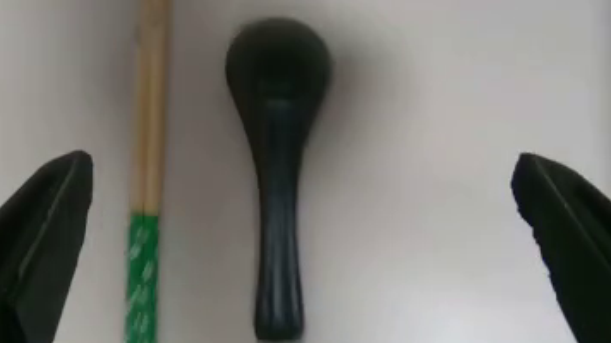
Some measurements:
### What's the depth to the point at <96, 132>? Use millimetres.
It's 238 millimetres away.

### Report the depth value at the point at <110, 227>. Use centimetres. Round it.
Depth: 24 centimetres.

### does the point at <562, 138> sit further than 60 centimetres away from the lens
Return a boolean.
false

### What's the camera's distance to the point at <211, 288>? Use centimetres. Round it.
Estimated at 25 centimetres.

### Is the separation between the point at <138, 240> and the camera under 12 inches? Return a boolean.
true

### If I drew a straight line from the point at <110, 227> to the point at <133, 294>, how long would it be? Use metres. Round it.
About 0.03 metres apart.

